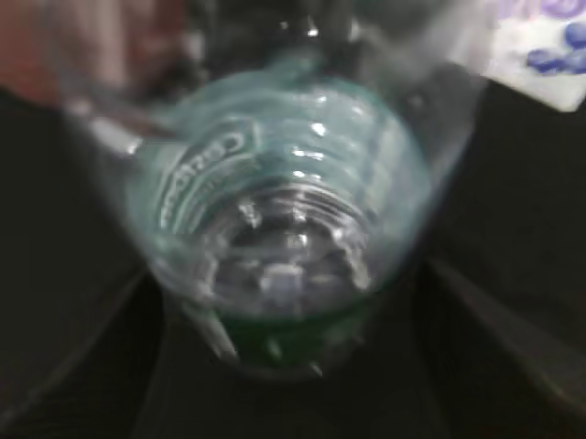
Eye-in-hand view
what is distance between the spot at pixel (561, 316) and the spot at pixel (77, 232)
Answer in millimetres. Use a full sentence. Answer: Taking depth into account, the spot at pixel (561, 316) and the spot at pixel (77, 232) are 167mm apart.
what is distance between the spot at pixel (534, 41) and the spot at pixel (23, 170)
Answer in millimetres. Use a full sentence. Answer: Taking depth into account, the spot at pixel (534, 41) and the spot at pixel (23, 170) are 201mm apart.
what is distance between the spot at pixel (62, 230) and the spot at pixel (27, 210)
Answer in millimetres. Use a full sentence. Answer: Taking depth into account, the spot at pixel (62, 230) and the spot at pixel (27, 210) are 16mm apart.
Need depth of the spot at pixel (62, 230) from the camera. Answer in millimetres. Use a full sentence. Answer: Measured from the camera, the spot at pixel (62, 230) is 165mm away.
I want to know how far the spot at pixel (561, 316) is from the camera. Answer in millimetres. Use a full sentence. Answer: The range from the camera to the spot at pixel (561, 316) is 144mm.
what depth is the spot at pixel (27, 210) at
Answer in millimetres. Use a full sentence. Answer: The spot at pixel (27, 210) appears at a camera distance of 167mm.
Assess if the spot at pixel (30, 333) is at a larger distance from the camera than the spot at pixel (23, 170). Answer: No.
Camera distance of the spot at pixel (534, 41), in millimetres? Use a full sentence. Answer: The spot at pixel (534, 41) has a depth from the camera of 172mm.
